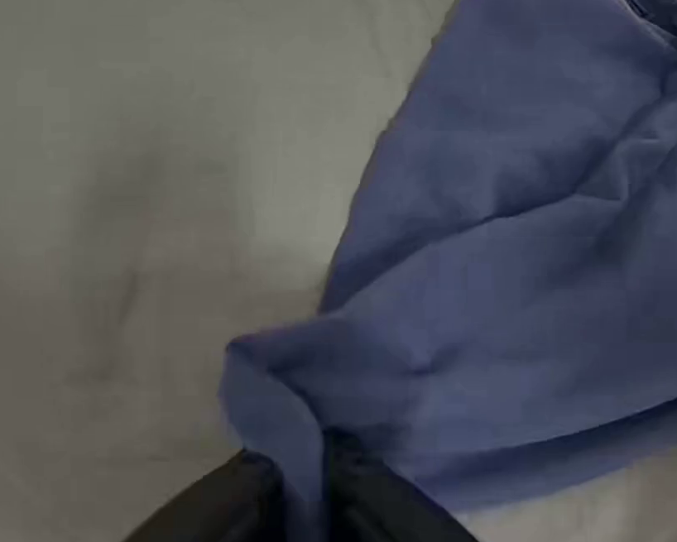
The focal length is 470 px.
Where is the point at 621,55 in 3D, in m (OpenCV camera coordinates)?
(0.167, -0.121, 0.223)

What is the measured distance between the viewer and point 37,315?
0.347 ft

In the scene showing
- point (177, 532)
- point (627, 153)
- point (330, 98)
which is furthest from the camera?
point (627, 153)

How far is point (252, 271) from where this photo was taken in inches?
5.03

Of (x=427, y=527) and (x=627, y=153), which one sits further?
(x=627, y=153)

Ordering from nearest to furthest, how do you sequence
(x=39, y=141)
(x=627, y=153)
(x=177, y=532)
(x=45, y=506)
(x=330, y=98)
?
(x=177, y=532), (x=45, y=506), (x=39, y=141), (x=330, y=98), (x=627, y=153)

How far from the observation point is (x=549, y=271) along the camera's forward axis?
0.516 ft

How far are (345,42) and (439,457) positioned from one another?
5.99 inches

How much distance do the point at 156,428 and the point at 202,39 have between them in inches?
5.09

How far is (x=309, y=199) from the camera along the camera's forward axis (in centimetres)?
14.1

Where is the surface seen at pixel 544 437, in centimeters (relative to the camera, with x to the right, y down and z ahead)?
(7.0, 5.7, 14.4)

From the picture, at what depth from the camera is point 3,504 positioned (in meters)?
0.09

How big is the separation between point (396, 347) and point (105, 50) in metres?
0.14

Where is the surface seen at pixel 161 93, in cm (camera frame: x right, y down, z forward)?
(-5.7, -5.7, 13.7)

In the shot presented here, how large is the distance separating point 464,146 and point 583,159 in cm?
6.3

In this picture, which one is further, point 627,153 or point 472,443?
point 627,153

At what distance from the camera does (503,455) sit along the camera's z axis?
140mm

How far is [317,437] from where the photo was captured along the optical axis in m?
0.11

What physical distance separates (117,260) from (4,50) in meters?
0.09

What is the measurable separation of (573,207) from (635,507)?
0.12m

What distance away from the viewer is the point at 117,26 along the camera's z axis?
0.461ft

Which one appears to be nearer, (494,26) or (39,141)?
(39,141)

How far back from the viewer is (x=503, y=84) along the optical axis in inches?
7.29
